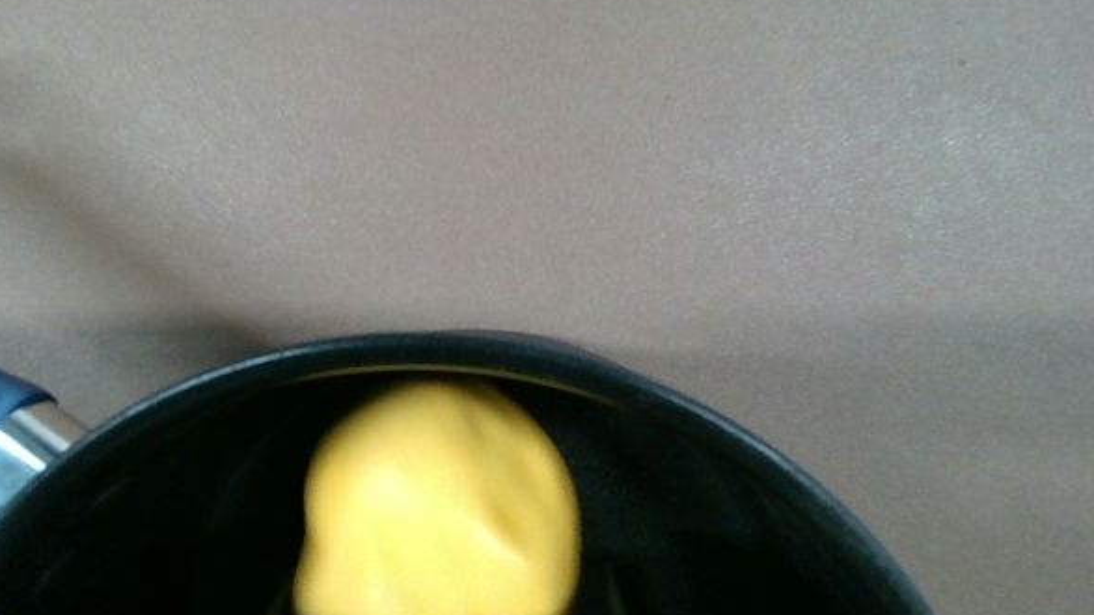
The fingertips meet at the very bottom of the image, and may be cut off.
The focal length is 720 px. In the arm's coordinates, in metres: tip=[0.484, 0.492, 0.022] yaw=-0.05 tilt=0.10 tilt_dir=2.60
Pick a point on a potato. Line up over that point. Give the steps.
Potato: pixel (438, 582)
Where the gripper would land: (454, 595)
Offset right in the image ~ 0.002 m
Offset up in the image ~ 0.017 m
Image right, in the arm's axes = (cos(yaw), sin(yaw)) = (cos(-0.05), sin(-0.05)) = (0.999, -0.050)
Image up, in the arm's axes = (-sin(yaw), cos(yaw)) = (0.050, 0.999)
Move = offset right * image right + offset up * image up = 0.002 * (0.999, -0.050) + 0.017 * (0.050, 0.999) = (0.003, 0.017) m
New position = tip + move = (0.484, 0.492) + (0.003, 0.017) = (0.487, 0.509) m
Length of the move = sqrt(0.003**2 + 0.017**2) = 0.017 m
Lined up already (within 0.02 m)? 0.017 < 0.02, so yes
